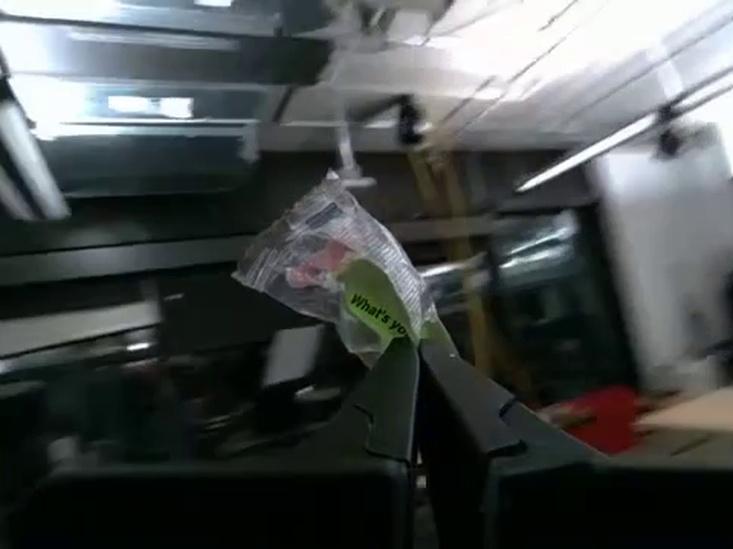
I'd like the distance from the camera to point <225, 330>. In centimetres, please. Answer: 338 cm
What's the depth to point <191, 287>? In centimetres, please. Answer: 339 cm
Next: point <634, 115> or point <109, 394>, which is closer to the camera? Answer: point <109, 394>
What's nearer the camera in this picture, point <619, 319> or point <127, 107>? Answer: point <127, 107>
From this vantage point, how far off is point <295, 264>? In centimetres, please. Answer: 13 cm
Measure how far point <109, 394> and point <634, 115> are from each other. In centimetres, please. Answer: 444 cm
Q: distance between point <225, 330> and point <191, 287>? In centimetres, please. Answer: 37 cm
